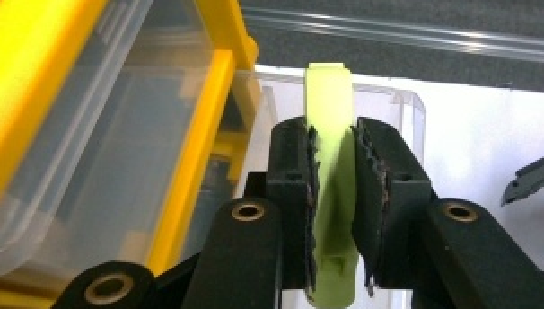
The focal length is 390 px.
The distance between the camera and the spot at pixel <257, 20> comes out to 1.247m.
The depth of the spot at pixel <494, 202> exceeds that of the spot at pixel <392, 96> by 0.161m.
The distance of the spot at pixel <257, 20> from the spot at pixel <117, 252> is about 1.211m.
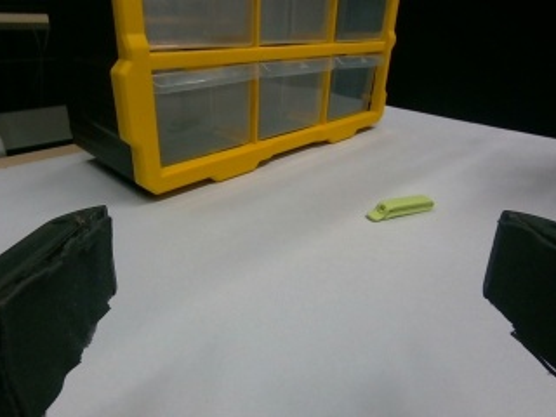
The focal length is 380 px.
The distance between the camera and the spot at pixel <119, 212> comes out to 0.306m.
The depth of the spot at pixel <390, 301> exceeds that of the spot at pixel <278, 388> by 0.057m.
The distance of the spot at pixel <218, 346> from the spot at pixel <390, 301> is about 0.105m.
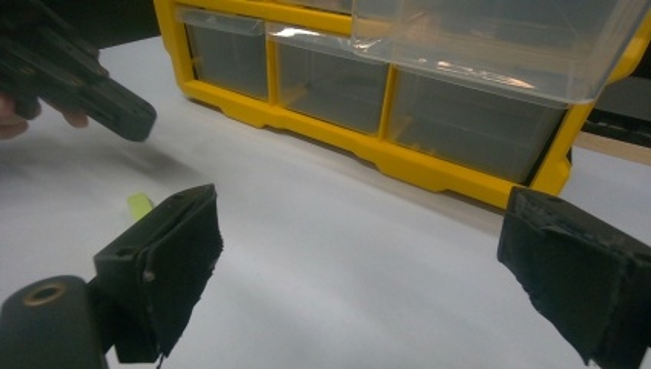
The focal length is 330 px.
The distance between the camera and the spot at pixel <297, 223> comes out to 0.243m.
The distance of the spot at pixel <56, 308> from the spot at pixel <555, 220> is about 0.100m.
